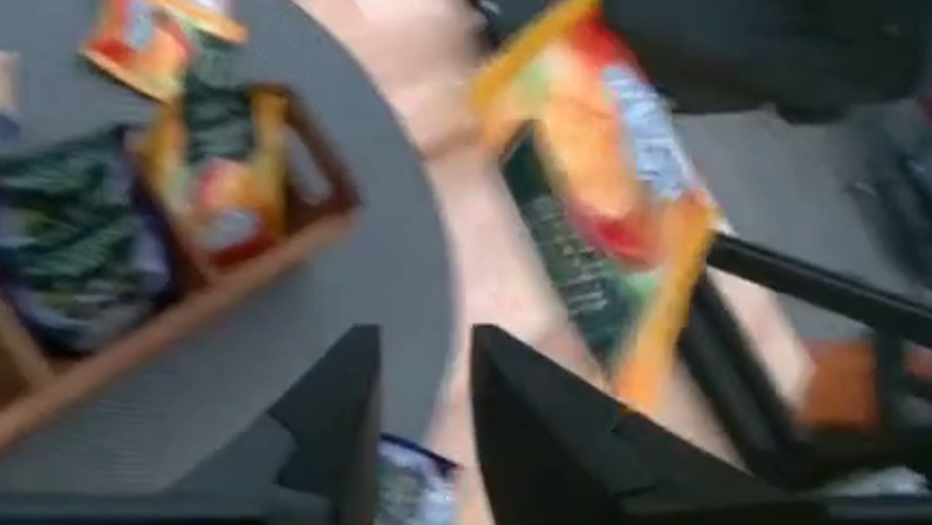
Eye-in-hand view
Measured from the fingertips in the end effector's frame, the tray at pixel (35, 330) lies 13.6 cm to the left, 6.8 cm down and 14.1 cm forward.
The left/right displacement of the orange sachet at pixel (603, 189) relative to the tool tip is 3.9 cm to the right.
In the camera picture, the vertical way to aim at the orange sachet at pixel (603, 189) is up.
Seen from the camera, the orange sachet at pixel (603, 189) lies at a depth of 14.6 cm.
